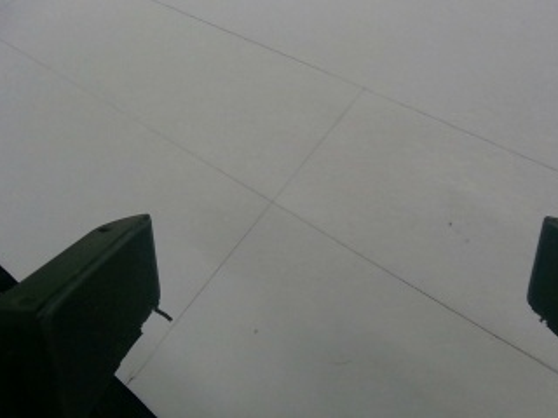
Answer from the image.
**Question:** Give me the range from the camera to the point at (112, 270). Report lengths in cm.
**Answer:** Approx. 7.2 cm.

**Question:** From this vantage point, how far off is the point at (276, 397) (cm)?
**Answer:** Approx. 16.2 cm.

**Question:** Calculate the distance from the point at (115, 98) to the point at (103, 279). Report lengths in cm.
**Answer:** Approx. 22.4 cm.

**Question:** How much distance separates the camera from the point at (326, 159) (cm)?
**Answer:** Approx. 21.1 cm.

